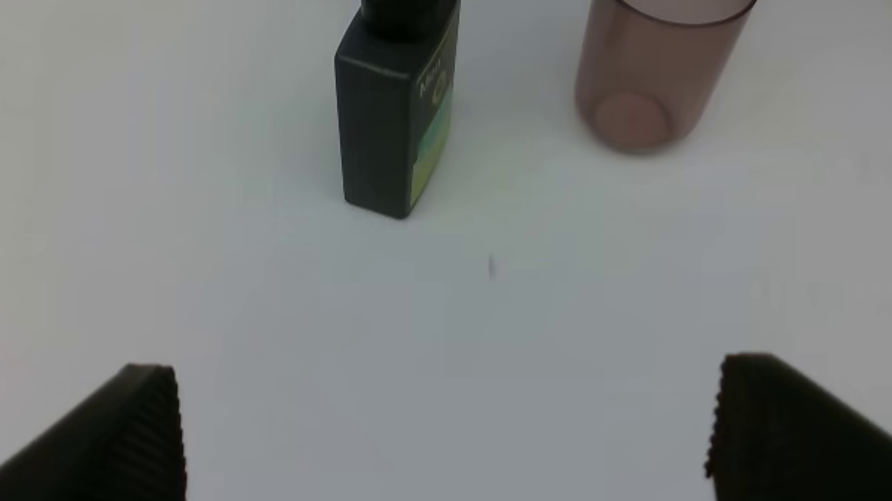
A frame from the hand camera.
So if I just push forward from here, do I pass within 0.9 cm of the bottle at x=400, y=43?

No.

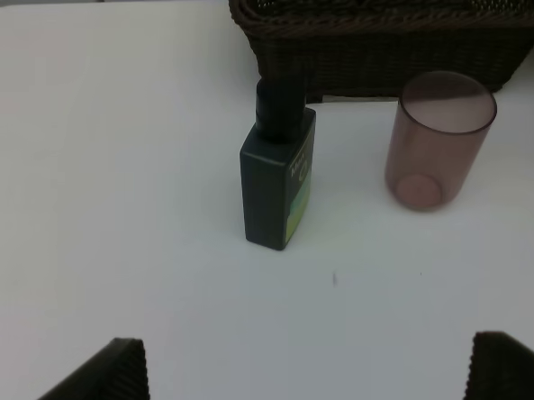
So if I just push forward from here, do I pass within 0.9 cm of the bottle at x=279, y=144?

No.

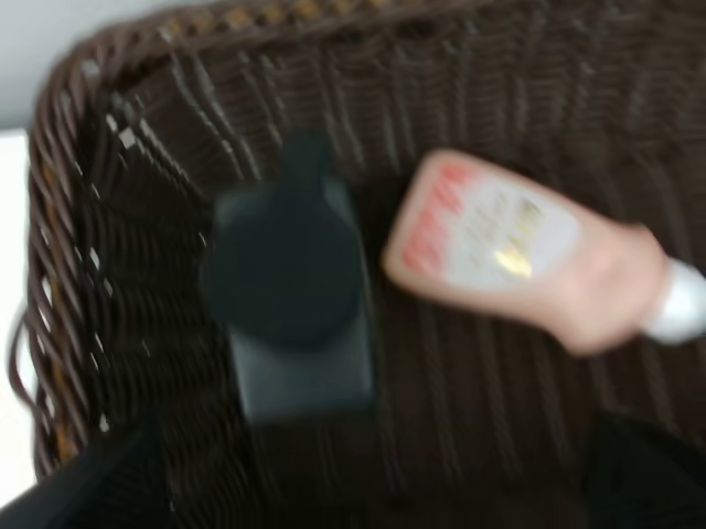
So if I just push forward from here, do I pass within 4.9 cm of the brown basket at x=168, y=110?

No.

